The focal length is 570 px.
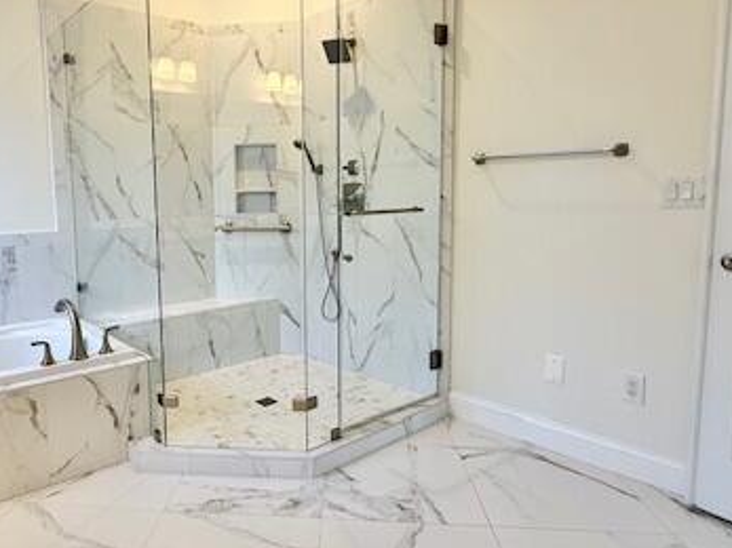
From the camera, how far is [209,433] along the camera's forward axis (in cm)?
241

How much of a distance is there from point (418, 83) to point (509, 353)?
1.33 meters

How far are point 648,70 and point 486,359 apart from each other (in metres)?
1.33

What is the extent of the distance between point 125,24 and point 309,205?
1396 millimetres

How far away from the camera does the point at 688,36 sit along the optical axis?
2033mm

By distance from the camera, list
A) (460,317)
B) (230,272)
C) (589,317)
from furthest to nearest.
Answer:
(230,272), (460,317), (589,317)

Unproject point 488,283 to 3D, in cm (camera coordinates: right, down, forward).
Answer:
(52, 4, 270)

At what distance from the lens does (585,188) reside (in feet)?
7.67

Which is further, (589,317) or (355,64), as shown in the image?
(355,64)

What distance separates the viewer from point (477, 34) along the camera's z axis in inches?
101

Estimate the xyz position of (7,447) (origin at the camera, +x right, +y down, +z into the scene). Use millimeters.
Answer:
(-1313, 635, 1950)

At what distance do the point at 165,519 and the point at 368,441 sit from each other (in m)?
0.89

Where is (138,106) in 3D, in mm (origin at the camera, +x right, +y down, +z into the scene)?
(-1287, -943, 3025)

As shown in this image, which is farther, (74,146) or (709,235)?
(74,146)

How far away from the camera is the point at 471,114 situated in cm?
265

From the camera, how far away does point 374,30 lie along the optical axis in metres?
2.84

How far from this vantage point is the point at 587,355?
242 centimetres

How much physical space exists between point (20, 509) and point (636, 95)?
2.62 m

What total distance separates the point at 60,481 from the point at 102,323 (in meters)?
0.94

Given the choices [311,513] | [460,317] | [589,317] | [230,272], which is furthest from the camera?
[230,272]

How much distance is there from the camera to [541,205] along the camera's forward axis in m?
2.47

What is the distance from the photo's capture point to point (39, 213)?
2.75m

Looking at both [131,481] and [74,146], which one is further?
[74,146]
